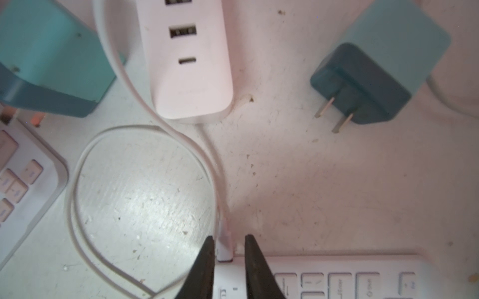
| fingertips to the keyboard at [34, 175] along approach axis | 1.1 inches |
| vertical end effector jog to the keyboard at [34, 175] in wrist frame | up: 1.0 inches |
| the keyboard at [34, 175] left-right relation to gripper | left |
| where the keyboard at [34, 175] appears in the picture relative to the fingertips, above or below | above |
